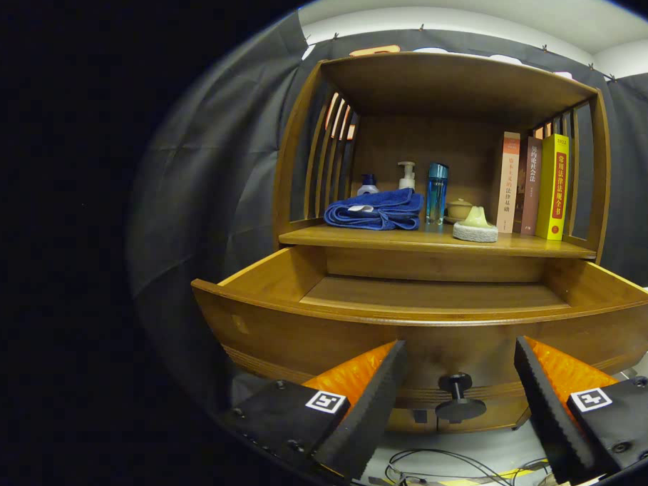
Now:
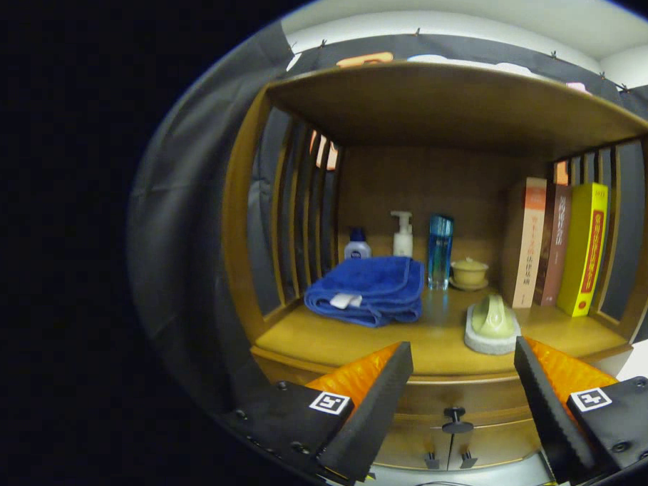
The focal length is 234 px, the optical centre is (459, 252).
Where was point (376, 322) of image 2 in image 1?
[382, 226]
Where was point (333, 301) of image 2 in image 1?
[350, 208]
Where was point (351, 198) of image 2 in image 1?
[365, 153]
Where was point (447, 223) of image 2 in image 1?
[443, 168]
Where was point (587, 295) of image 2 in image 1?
[558, 221]
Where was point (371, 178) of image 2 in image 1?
[382, 139]
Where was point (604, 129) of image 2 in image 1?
[562, 95]
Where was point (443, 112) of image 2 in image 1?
[441, 85]
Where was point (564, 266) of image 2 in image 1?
[538, 200]
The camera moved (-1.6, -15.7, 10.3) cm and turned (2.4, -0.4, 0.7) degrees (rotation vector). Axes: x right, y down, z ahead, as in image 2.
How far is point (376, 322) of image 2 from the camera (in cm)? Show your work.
Match in image 1: (382, 226)
Lens distortion: too large to triangulate
Depth ≈ 31.5 cm
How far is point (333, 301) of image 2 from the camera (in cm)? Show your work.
Match in image 1: (350, 208)
Lens distortion: too large to triangulate
Depth ≈ 30.0 cm
